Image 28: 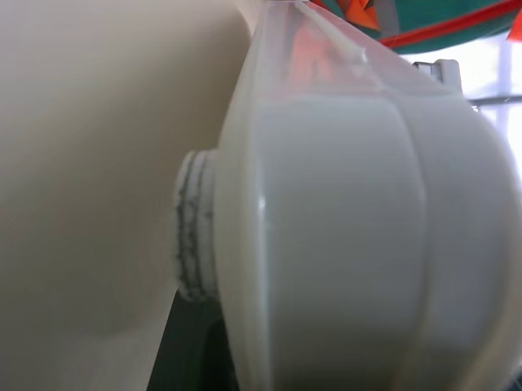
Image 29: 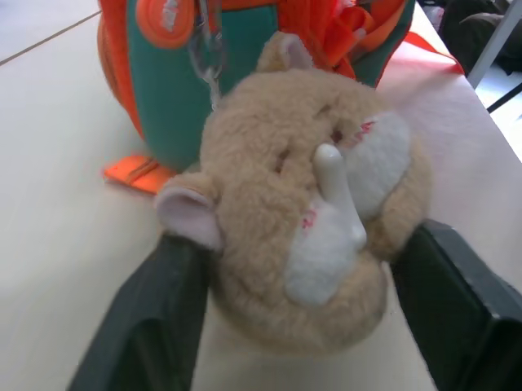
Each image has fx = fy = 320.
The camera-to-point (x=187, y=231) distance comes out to 7.3cm.
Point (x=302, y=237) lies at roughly 7.1cm from the camera.
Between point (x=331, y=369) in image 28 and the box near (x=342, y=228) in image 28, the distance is 2.3cm.
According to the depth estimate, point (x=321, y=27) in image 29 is 11.3cm from the camera.
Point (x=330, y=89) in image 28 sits 7.2cm from the camera.
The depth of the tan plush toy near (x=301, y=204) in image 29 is 7.3cm.
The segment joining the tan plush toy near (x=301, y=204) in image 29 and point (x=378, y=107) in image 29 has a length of 3.6cm.
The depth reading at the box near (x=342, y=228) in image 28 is 5.3cm.
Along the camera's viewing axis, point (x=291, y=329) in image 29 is 7.1cm out.
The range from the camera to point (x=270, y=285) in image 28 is 5.1cm.
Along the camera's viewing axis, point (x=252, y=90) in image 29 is 8.9cm out.
